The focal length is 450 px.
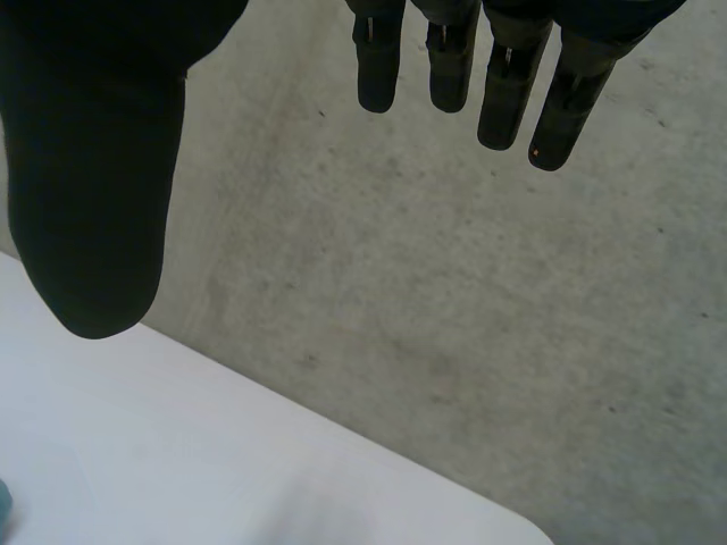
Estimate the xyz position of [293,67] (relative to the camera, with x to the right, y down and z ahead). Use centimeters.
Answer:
(-9.8, -29.8, 66.0)

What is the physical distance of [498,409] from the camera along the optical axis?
66.8cm

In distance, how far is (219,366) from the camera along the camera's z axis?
0.719m

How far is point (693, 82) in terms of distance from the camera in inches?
23.01

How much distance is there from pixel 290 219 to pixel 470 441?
0.436 m

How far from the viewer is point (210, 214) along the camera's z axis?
2.313ft

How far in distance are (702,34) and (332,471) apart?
2.448 feet

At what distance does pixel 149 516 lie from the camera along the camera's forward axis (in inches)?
15.78

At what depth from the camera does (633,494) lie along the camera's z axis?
2.132 feet

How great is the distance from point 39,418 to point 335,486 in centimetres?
33.6

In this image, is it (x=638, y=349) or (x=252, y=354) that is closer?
(x=638, y=349)

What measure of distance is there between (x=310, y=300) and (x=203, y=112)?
334 millimetres

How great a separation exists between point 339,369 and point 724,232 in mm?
571

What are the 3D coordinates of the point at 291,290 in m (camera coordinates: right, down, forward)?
(-0.106, 0.033, 0.698)

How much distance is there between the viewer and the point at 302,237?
0.686 m

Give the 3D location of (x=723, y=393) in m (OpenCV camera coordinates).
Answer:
(0.505, 0.173, 0.616)

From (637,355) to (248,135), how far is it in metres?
0.655

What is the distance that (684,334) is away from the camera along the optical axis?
0.616 meters

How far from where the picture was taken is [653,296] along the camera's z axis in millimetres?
618
